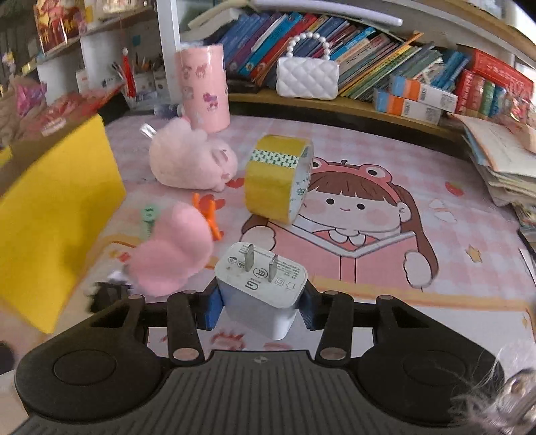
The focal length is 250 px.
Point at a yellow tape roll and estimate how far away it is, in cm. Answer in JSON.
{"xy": [273, 182], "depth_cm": 21.2}
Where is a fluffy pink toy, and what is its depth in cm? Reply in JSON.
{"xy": [171, 258], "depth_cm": 17.6}
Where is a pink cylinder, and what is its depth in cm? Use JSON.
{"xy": [204, 87], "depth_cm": 37.8}
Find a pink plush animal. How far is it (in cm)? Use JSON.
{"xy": [188, 161], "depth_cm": 26.9}
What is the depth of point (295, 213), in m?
0.263
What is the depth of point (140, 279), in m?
0.167
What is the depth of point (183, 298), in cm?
8.9
